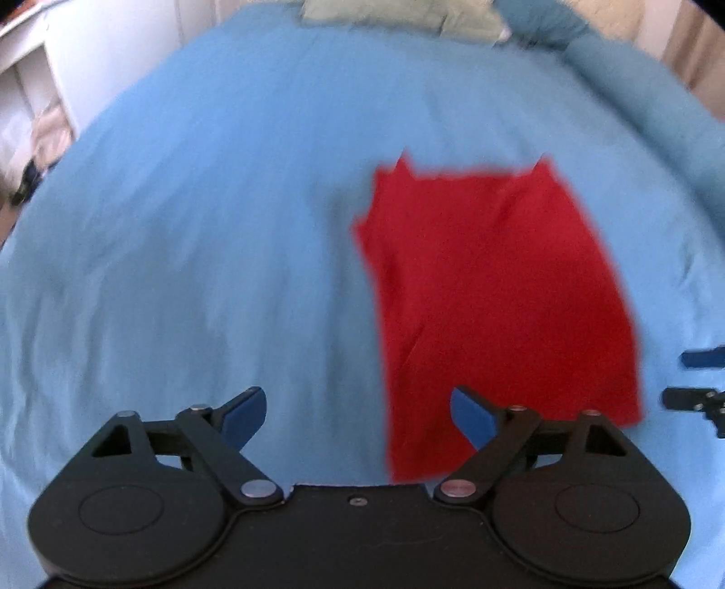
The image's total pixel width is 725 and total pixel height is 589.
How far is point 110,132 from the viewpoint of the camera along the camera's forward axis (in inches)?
13.39

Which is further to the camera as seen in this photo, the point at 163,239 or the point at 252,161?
the point at 252,161

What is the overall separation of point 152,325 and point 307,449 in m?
0.14

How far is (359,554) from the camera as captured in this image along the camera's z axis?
0.04 metres

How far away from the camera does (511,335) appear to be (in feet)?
0.73

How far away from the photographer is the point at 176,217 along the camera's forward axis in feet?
0.87

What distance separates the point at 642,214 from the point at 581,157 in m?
0.13

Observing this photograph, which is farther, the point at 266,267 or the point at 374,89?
the point at 374,89

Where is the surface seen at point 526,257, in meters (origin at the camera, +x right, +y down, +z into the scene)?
(0.140, -0.046, 0.259)

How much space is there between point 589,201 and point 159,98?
0.67 metres

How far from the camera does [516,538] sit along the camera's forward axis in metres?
0.04

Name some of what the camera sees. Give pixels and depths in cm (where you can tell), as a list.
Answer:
- bed (226, 226): 26.6 cm
- blue bolster (635, 76)
- grey-green pillow (398, 13)
- red garment (493, 290): 24.0 cm

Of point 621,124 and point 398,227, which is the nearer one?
point 398,227

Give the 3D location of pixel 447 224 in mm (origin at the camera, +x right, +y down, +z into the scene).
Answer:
(73, -76, 277)

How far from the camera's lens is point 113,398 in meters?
0.18

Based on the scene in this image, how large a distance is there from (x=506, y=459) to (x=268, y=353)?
0.17 m

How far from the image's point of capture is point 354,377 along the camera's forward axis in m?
0.21

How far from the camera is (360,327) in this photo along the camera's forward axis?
0.755 feet
